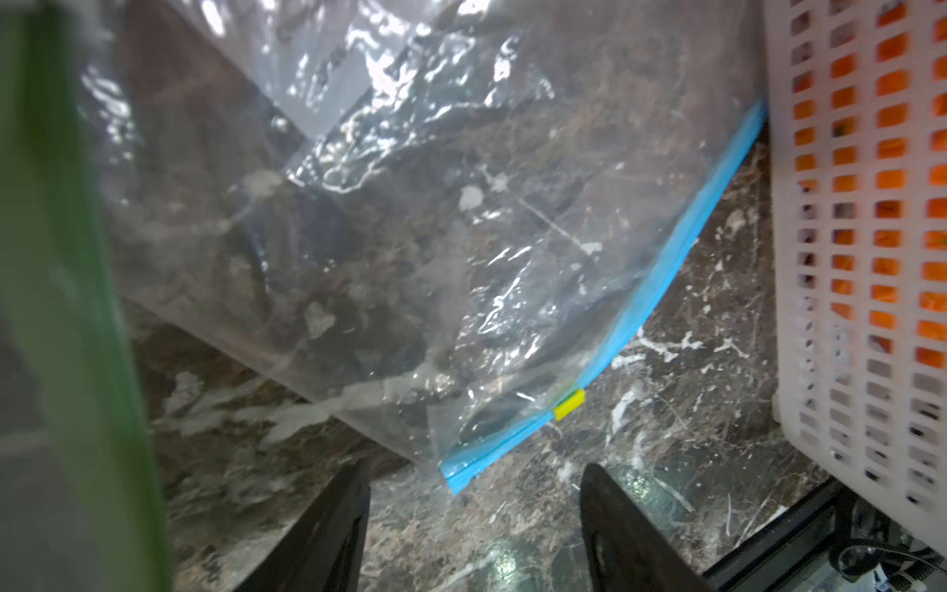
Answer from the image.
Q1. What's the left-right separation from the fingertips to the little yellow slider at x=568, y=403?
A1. 3.8 centimeters to the right.

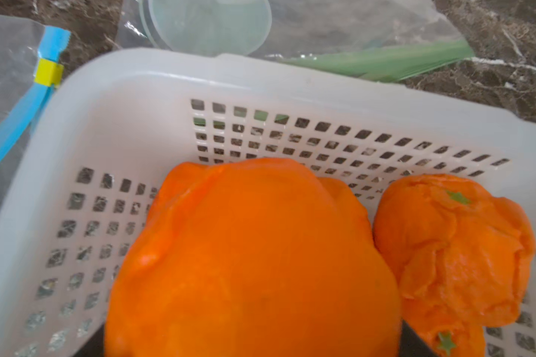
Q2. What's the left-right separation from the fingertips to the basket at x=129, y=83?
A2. 5.7 centimeters to the left.

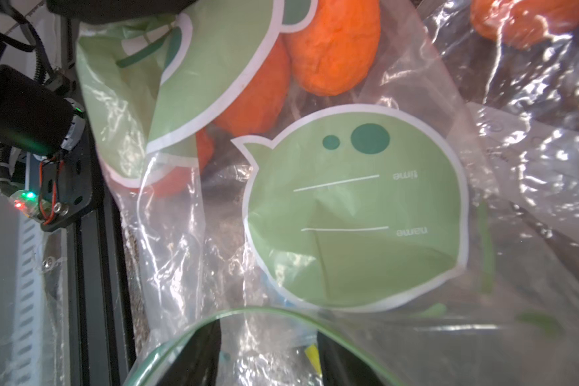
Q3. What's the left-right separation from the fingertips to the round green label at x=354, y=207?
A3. 3.6 centimeters to the right.

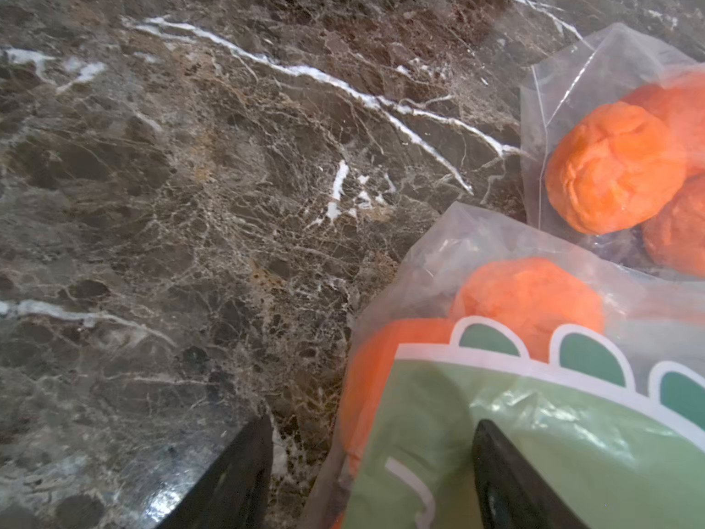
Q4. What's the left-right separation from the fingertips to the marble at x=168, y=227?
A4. 10.3 centimeters to the left.

